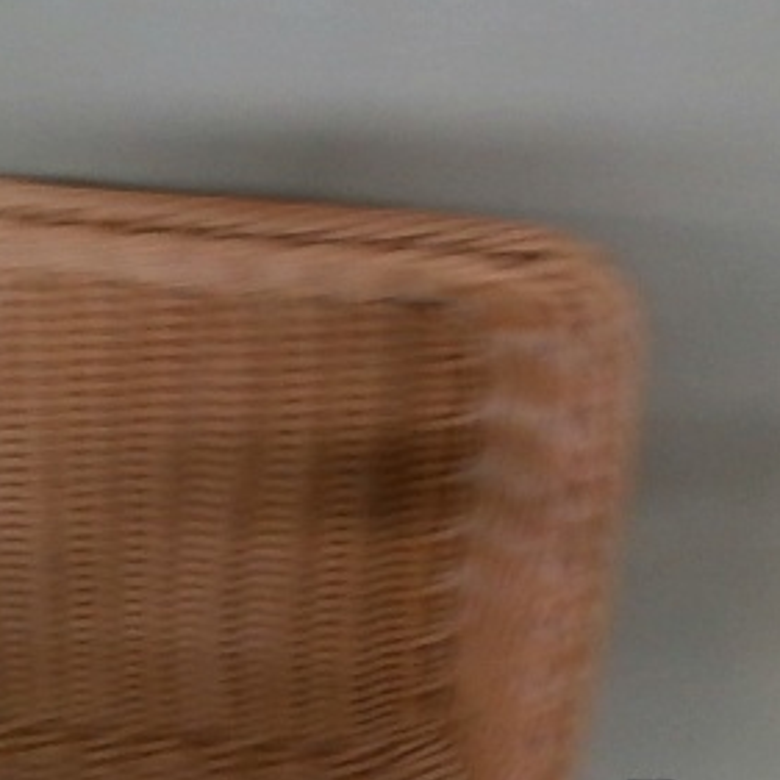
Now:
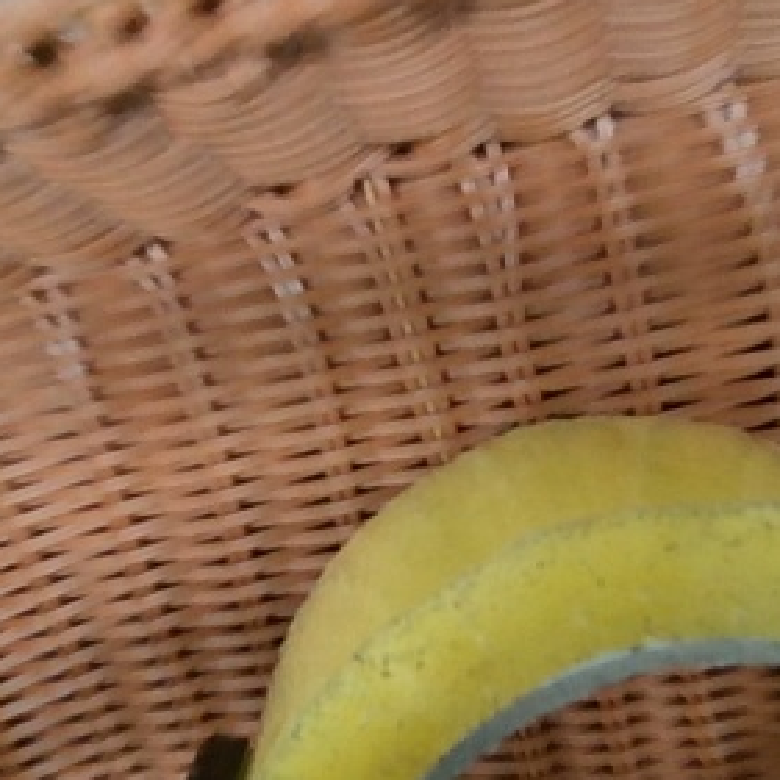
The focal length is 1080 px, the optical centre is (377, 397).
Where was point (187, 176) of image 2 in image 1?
out of view
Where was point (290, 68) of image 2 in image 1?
out of view
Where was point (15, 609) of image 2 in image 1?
out of view
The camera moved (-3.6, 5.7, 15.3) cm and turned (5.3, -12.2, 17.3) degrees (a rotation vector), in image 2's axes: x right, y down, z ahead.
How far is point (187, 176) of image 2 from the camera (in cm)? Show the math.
Same point in image 1: out of view, so can't triangulate
Depth ≈ 17.6 cm
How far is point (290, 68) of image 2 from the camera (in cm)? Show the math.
Same point in image 1: out of view, so can't triangulate
Depth ≈ 15.0 cm
